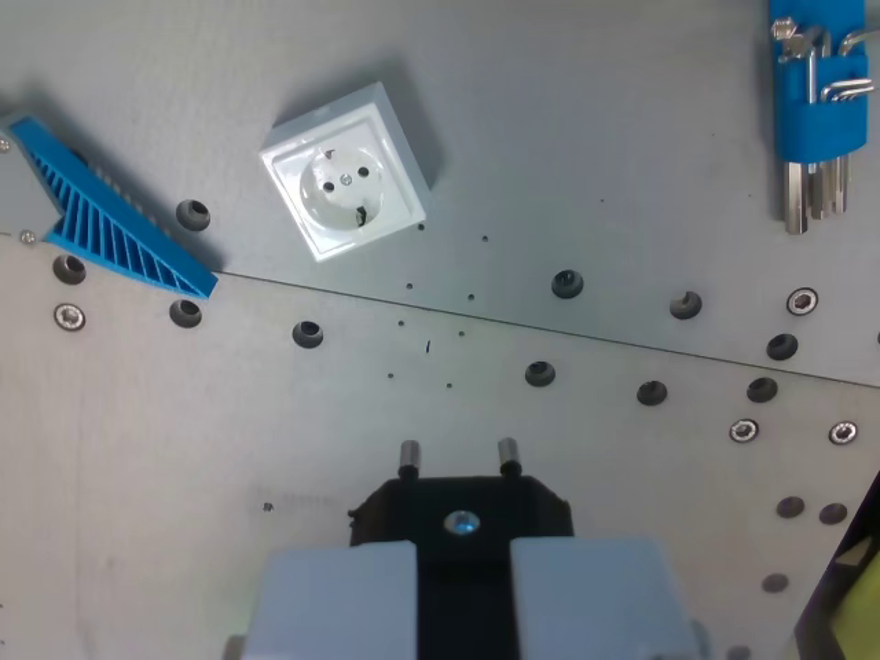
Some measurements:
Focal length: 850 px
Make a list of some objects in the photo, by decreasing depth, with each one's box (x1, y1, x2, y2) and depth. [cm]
blue ribbed plastic part: [11, 118, 217, 298]; 43.5 cm
white power socket: [260, 82, 429, 261]; 41.1 cm
blue hex key set: [770, 0, 880, 235]; 40.6 cm

